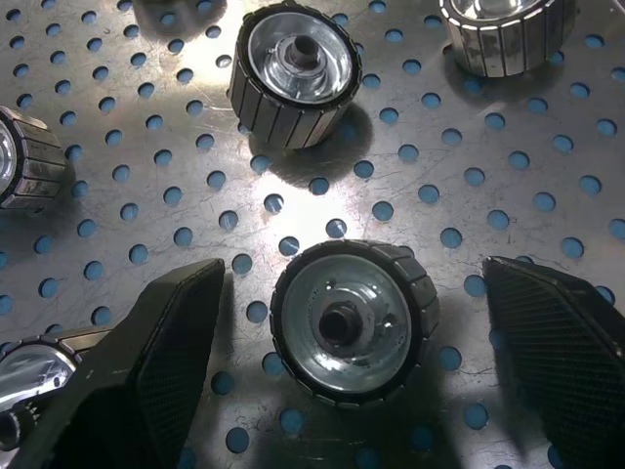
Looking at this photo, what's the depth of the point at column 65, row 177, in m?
0.130
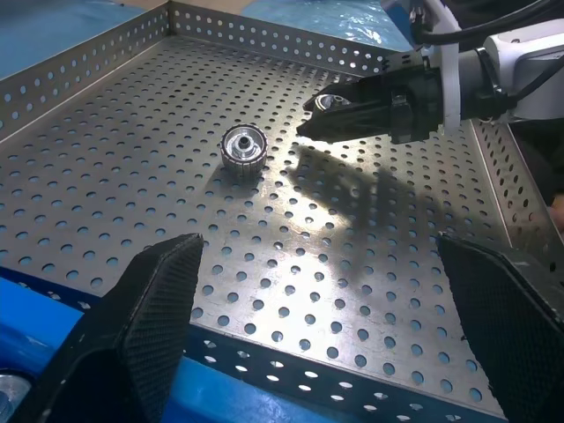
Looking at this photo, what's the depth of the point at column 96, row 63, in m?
0.355
